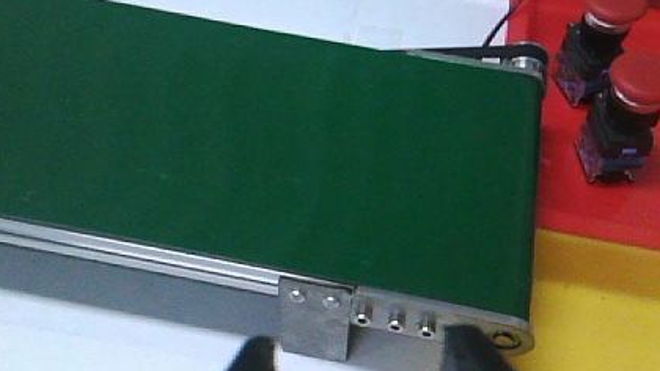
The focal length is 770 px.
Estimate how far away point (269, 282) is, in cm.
34.4
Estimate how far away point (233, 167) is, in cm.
37.2
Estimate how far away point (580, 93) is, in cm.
49.3
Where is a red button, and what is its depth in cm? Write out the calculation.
Pixel: (613, 0)
Edge pixels: (583, 1), (646, 1)
Apparent size = 646 − 583 = 63 px
Actual size ≈ 3.5 cm
Distance = focal length × actual size / apparent size = 770 × 3.5 / 63 = 42.8 cm
